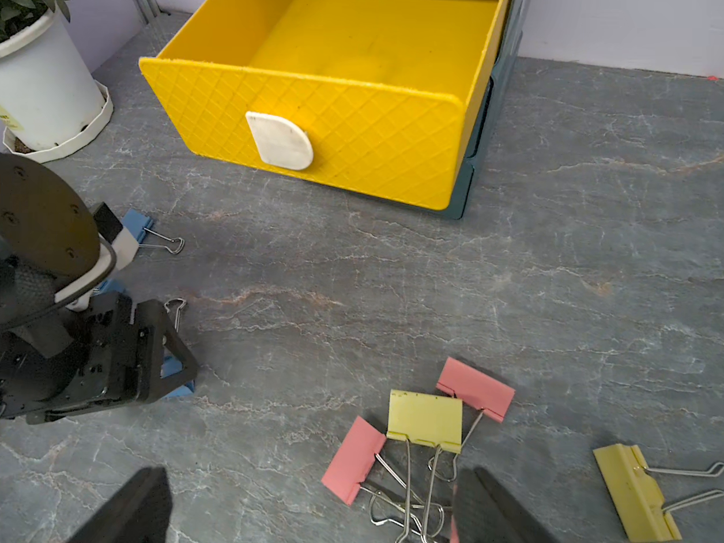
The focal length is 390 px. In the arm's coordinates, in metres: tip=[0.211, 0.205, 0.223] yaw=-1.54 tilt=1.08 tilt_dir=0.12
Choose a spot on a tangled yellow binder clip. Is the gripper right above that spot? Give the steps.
Tangled yellow binder clip: at (423, 421)
Going straight down, the gripper lands at: (359, 540)
Gap right in the picture ≈ 0.052 m
Gap up in the picture ≈ 0.067 m
Picture right, in the arm's axes = (cos(yaw), sin(yaw)) = (cos(-1.54), sin(-1.54)) = (0.031, -1.000)
Picture up, in the arm's axes = (-sin(yaw), cos(yaw)) = (1.000, 0.031)
Move = gap right * picture right + gap up * picture up = 0.052 * (0.031, -1.000) + 0.067 * (1.000, 0.031) = (0.069, -0.050) m
Target = tip + move = (0.211, 0.205) + (0.069, -0.050) = (0.280, 0.155) m
Distance to move = sqrt(0.069^2 + (-0.050)^2) = 0.085 m
Lined up (within 0.02 m)? 0.085 >= 0.02, so no
